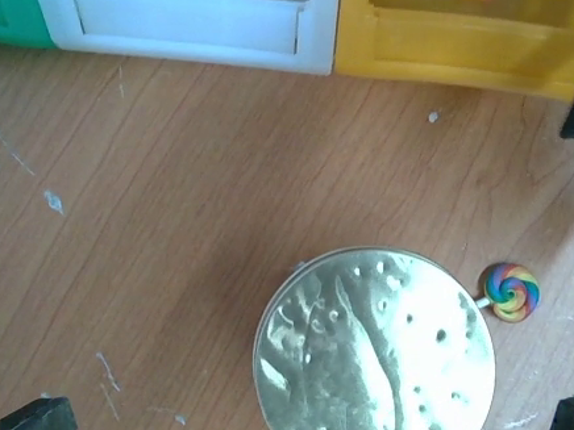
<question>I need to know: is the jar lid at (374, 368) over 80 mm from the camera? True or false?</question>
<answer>true</answer>
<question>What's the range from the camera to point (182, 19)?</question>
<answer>216 mm</answer>
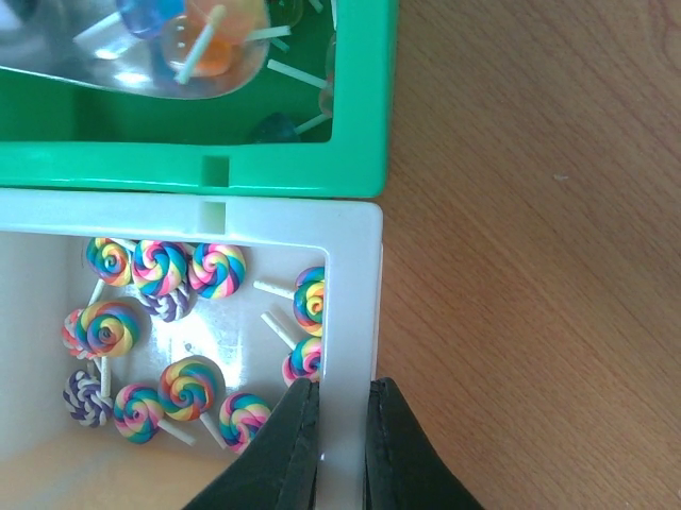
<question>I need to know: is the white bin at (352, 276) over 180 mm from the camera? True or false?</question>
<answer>false</answer>
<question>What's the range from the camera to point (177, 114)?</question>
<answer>172 mm</answer>
